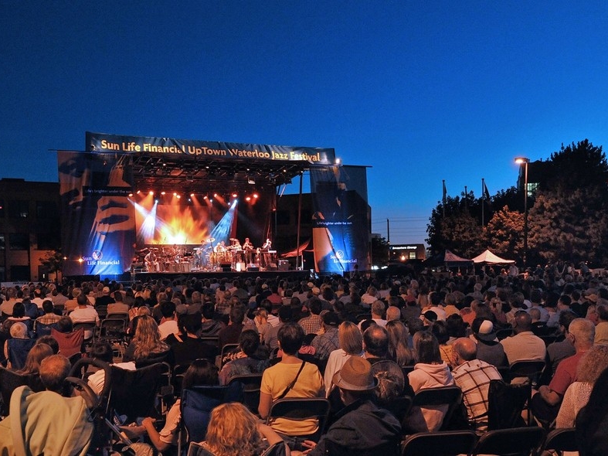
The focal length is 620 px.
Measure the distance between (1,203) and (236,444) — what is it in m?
45.5

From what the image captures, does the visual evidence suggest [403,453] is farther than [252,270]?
No

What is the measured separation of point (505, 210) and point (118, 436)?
122ft

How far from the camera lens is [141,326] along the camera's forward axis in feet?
19.2

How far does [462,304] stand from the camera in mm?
10239

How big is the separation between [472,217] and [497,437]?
4453 centimetres

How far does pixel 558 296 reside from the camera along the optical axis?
1092 centimetres

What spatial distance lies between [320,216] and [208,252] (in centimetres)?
617

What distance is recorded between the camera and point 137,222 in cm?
3045

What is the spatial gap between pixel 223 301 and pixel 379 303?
14.5ft

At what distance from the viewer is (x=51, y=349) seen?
15.2ft

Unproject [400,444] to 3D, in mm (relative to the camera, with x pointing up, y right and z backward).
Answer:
(-1245, 555, -3594)

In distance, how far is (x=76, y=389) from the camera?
13.1 ft

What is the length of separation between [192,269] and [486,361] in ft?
76.7

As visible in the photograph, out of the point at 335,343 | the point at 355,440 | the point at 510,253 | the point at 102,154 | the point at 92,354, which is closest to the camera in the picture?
the point at 355,440

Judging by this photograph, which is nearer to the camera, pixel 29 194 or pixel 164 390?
pixel 164 390

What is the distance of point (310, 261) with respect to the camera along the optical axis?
3530cm

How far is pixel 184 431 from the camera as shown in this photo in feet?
14.0

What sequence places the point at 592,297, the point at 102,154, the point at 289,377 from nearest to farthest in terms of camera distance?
the point at 289,377, the point at 592,297, the point at 102,154

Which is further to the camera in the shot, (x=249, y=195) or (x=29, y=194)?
(x=29, y=194)

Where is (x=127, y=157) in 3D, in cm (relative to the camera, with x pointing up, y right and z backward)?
(290, -723, -2509)

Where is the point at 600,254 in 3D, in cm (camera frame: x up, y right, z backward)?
(-154, 1708, -3648)

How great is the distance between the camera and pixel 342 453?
3157mm
